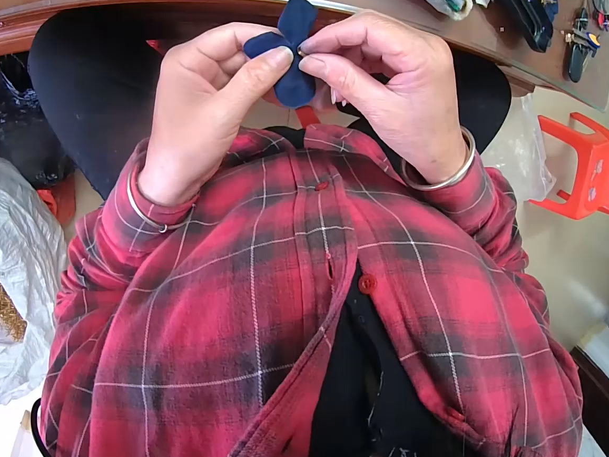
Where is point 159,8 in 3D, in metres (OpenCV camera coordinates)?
(-0.178, -0.267, 0.303)

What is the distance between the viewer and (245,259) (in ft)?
0.575

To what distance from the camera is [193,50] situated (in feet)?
0.539

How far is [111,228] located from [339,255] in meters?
0.176

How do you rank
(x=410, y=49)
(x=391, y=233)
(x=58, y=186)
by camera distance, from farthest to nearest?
(x=58, y=186), (x=391, y=233), (x=410, y=49)

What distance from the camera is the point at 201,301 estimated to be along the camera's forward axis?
16.5 cm

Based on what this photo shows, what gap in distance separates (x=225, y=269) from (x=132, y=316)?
6.8cm

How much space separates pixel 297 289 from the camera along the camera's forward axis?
0.536ft

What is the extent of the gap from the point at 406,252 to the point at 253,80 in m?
0.135

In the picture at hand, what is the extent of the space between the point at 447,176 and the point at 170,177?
0.185m

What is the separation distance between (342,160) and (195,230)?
0.143 m

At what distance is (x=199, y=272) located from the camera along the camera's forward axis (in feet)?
0.594

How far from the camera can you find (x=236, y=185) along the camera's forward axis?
0.901 ft

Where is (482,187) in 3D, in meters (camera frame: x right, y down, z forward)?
(0.142, -0.029, 0.230)

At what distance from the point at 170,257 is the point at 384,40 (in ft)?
0.642

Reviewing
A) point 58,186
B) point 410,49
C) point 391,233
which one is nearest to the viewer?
point 410,49

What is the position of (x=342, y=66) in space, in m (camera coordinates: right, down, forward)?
(0.024, -0.096, 0.177)

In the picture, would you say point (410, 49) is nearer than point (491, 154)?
Yes

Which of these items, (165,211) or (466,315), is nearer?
(466,315)

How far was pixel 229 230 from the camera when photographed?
0.208 metres

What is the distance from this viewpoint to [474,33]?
268mm

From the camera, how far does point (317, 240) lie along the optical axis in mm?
180
